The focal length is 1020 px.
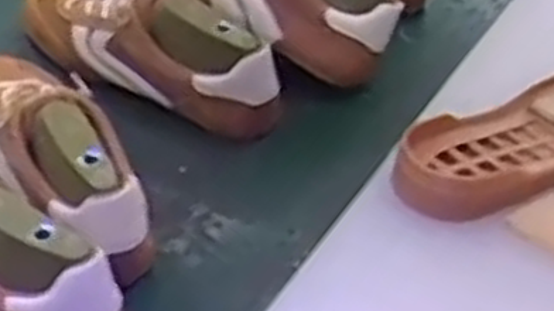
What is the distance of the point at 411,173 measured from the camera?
2.228ft

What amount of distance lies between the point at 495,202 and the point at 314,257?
0.129 metres

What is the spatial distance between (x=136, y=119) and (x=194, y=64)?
0.254 ft

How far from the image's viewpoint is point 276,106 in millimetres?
849

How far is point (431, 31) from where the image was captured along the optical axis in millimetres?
1015

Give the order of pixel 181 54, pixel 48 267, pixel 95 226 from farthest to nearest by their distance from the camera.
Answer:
pixel 181 54, pixel 95 226, pixel 48 267

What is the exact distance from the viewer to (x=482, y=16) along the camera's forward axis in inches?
40.48

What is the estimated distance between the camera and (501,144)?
2.430 ft

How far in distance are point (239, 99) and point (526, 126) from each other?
0.729ft

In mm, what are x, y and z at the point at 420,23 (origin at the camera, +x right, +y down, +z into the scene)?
(139, -128, 1002)

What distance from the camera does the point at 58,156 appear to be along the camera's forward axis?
27.04 inches

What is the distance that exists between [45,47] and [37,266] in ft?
1.150

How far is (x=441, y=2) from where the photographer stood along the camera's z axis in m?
1.017

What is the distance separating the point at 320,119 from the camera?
2.901 feet

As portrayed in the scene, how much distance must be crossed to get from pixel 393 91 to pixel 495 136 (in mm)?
188

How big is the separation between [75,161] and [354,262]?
0.641 feet

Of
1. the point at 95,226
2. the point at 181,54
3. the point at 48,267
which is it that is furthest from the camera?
the point at 181,54

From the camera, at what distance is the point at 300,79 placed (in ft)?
2.889

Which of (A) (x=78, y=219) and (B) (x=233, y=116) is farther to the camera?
(B) (x=233, y=116)

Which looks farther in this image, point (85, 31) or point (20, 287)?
point (85, 31)

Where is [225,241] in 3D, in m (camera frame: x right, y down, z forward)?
(-0.037, 0.061, 0.732)

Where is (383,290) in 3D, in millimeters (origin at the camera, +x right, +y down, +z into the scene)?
(68, 86, 652)

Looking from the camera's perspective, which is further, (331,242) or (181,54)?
(181,54)
